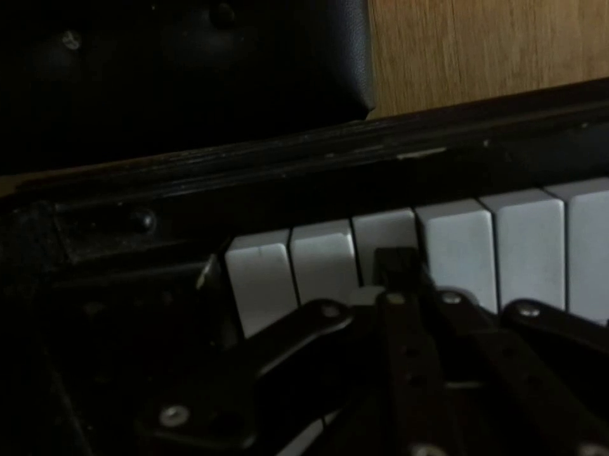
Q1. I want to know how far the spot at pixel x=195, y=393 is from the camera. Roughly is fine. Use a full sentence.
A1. The estimated depth of the spot at pixel x=195, y=393 from the camera is 9 cm.

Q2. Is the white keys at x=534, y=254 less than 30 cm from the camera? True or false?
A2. True

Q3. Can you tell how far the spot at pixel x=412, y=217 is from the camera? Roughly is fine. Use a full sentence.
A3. In camera coordinates, the spot at pixel x=412, y=217 has a depth of 17 cm.

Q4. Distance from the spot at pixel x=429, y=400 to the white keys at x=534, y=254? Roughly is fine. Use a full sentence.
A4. The distance separating the white keys at x=534, y=254 and the spot at pixel x=429, y=400 is roughly 10 cm.

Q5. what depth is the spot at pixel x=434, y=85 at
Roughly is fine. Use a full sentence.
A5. Looking through the camera, the spot at pixel x=434, y=85 is about 86 cm away.

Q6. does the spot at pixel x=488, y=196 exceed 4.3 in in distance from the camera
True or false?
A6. True

